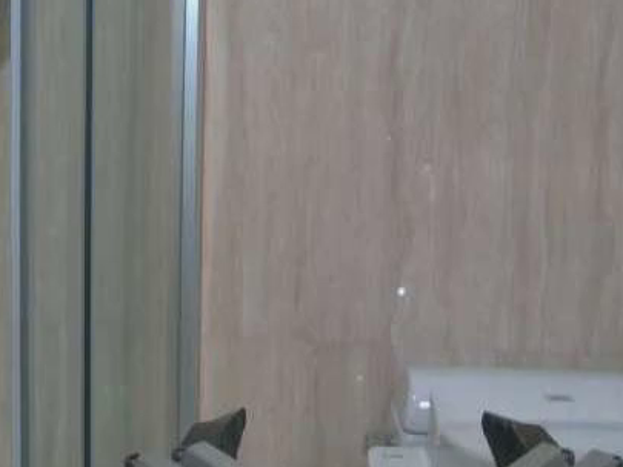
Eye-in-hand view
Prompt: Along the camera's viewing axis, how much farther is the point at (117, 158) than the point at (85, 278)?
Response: Roughly 11.9 centimeters.

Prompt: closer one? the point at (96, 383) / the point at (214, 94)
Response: The point at (96, 383).

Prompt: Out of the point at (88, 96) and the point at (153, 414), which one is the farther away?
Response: The point at (153, 414).

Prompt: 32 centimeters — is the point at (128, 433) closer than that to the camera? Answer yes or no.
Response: No.

